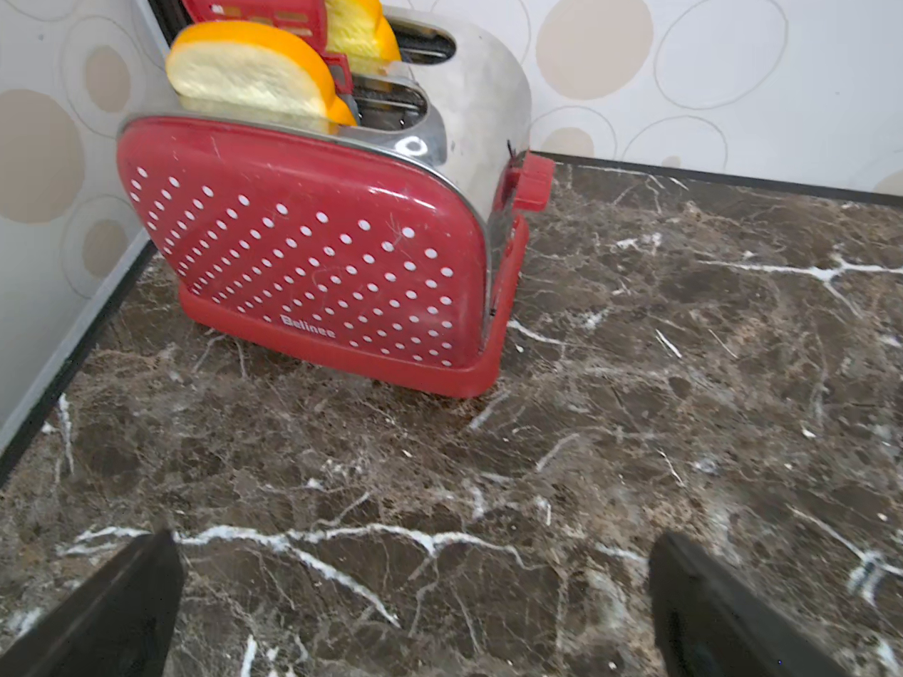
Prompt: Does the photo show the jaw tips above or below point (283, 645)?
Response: above

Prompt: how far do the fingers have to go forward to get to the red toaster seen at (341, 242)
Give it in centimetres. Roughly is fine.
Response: 19

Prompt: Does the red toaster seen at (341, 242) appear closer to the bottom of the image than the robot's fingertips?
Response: no

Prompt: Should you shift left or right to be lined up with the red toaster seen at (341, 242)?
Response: left

